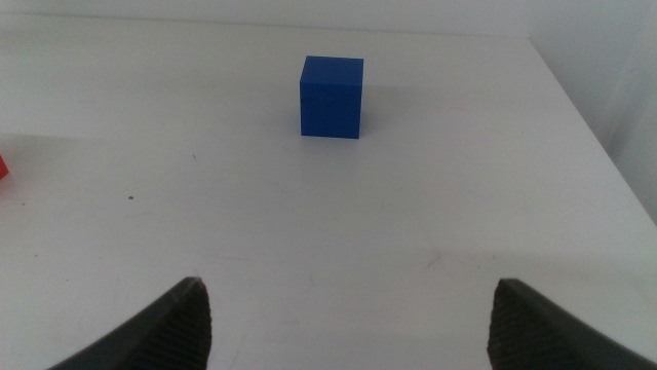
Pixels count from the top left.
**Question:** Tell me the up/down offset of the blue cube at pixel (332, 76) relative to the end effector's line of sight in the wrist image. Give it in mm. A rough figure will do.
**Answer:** up by 20

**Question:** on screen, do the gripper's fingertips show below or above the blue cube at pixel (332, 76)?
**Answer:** below

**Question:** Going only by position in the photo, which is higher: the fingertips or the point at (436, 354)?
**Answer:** the fingertips

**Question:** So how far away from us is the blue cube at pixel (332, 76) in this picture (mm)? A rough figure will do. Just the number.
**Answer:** 390

